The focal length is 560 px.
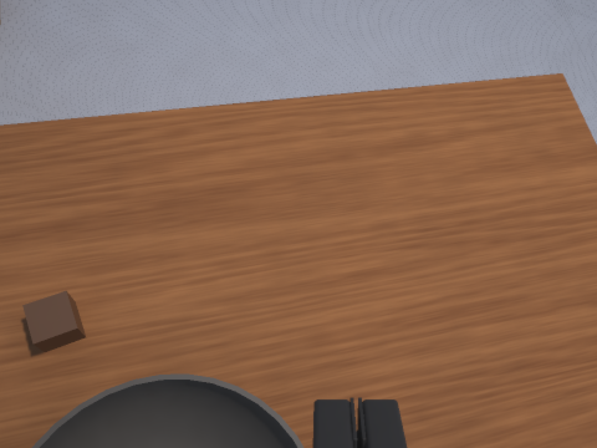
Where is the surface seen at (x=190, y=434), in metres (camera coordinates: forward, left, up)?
(0.348, 0.065, -0.129)

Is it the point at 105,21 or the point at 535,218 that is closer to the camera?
the point at 535,218

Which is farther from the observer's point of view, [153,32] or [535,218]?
[153,32]

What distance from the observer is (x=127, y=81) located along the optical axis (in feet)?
5.076

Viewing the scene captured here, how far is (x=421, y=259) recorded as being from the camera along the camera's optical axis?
0.428 m

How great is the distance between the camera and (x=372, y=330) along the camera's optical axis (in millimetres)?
400

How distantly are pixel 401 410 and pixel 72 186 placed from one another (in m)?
0.281

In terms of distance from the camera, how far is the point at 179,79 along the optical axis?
157.3 centimetres

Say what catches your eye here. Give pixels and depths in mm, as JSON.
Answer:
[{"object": "block", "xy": [54, 321], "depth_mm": 351}]

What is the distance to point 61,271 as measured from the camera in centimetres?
38.9

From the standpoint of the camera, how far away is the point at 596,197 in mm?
473

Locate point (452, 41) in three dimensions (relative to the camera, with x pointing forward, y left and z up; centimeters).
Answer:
(177.0, -49.0, 58.0)

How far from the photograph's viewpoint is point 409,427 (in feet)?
1.233

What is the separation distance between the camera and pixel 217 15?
1682mm

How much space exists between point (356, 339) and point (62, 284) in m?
0.202

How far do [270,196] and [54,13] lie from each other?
4.784 feet

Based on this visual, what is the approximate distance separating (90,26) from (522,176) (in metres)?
1.460
